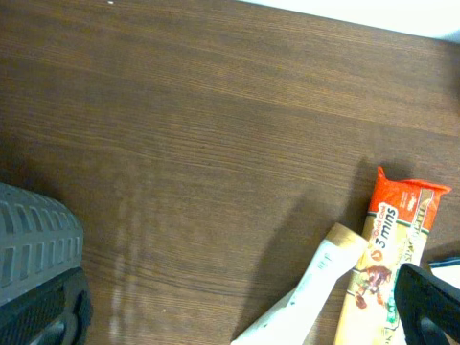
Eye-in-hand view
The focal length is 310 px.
In tool coordinates, the vertical delta from the gripper's pointing axis to the tube near <283, 326> is 26.1 centimetres down.
To be level with the tube near <283, 326>, the gripper must still advance 18.6 centimetres.
The horizontal offset in the image from the tool tip to the tube near <283, 326> is 4.7 centimetres right.
